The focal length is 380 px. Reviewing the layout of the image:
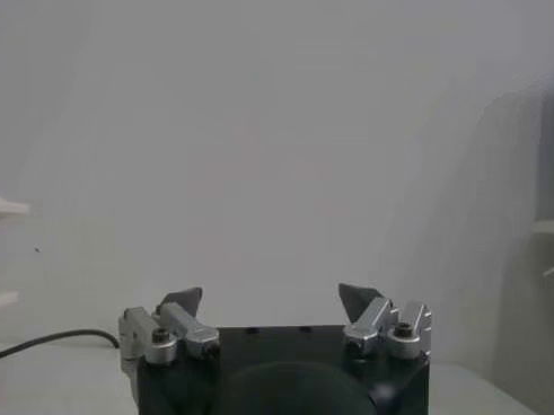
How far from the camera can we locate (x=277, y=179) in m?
0.559

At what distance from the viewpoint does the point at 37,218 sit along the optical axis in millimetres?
515

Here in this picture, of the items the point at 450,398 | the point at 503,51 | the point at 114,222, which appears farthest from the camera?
the point at 503,51

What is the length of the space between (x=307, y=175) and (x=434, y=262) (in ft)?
0.796

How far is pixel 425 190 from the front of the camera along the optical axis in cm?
59.0

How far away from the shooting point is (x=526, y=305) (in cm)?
60.9

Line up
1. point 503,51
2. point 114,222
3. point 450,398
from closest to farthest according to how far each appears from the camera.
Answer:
point 450,398 < point 114,222 < point 503,51

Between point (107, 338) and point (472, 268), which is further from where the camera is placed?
point (472, 268)

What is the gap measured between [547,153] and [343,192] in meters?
0.348

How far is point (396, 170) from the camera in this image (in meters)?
0.584

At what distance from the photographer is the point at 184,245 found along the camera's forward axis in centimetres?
53.9

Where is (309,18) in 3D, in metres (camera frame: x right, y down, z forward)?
(0.049, -0.285, 0.568)

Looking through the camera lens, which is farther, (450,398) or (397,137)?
(397,137)

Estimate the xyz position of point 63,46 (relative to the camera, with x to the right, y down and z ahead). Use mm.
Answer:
(-304, -229, 522)

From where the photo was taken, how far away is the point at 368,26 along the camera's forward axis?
581 mm

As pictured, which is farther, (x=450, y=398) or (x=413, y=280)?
(x=413, y=280)

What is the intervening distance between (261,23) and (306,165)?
222 mm

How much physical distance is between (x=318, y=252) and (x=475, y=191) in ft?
0.887

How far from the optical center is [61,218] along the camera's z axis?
20.42 inches

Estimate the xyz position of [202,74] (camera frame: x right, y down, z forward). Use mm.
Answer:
(-109, -194, 545)

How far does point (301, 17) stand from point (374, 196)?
11.50 inches

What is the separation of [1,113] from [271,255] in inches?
17.04

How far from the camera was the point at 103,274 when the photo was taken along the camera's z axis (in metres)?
0.525
